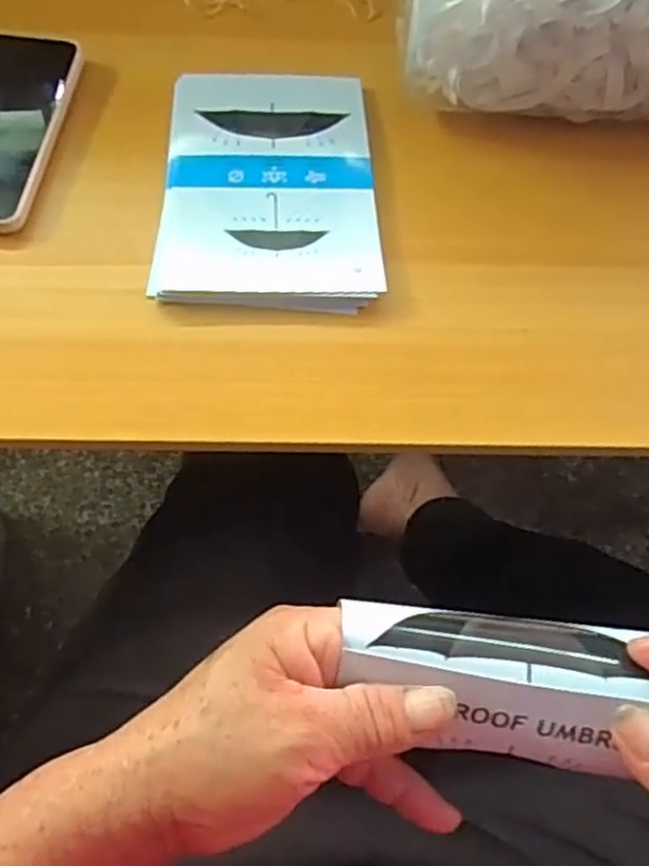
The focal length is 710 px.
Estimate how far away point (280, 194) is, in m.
0.424
